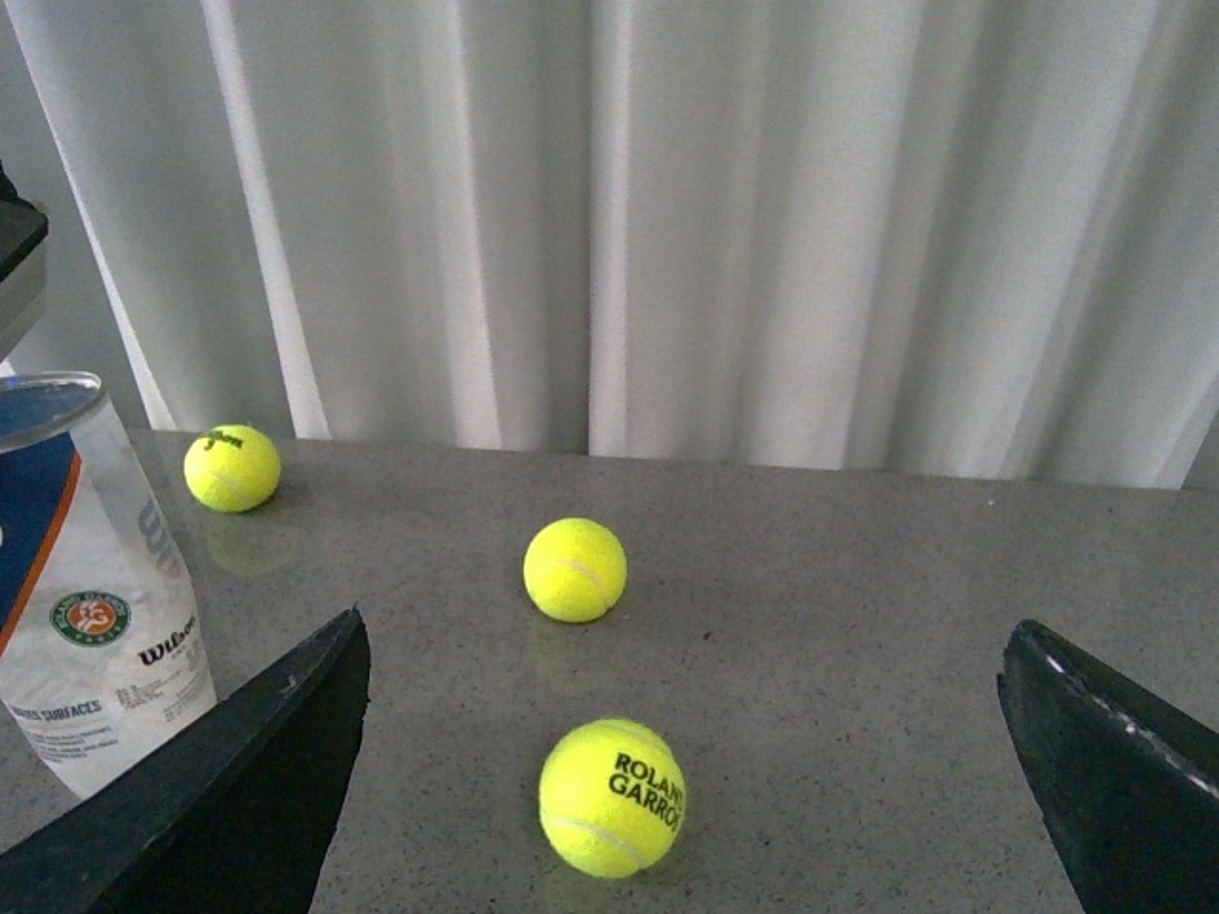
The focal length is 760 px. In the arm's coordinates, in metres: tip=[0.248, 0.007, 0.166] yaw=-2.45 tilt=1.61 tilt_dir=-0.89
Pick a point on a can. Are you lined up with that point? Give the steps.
Can: at (92, 591)
Going straight down, the gripper lands: below the picture
Gap right in the picture ~ -0.205 m
Gap up in the picture ~ 0.151 m
Picture right, in the arm's axes = (cos(yaw), sin(yaw)) = (cos(-2.45), sin(-2.45)) = (-0.770, -0.638)
Picture up, in the arm's axes = (-sin(yaw), cos(yaw)) = (0.638, -0.770)
Move = gap right * picture right + gap up * picture up = -0.205 * (-0.770, -0.638) + 0.151 * (0.638, -0.770) = (0.254, 0.015) m
New position = tip + move = (0.248, 0.007) + (0.254, 0.015) = (0.502, 0.022) m
Length of the move = sqrt(0.254**2 + 0.015**2) = 0.254 m
Lined up (within 0.02 m)? 0.254 >= 0.02, so no
